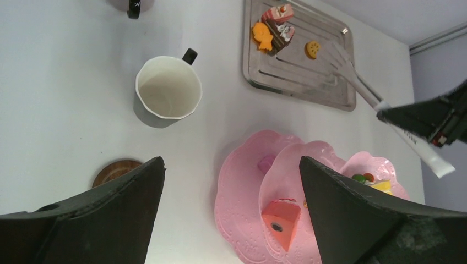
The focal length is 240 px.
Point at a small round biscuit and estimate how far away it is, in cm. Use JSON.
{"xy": [312, 49], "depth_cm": 58.5}
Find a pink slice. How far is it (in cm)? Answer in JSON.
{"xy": [280, 14], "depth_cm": 50.8}
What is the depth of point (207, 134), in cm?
43.2
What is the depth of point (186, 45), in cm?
43.9
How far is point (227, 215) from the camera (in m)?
0.415
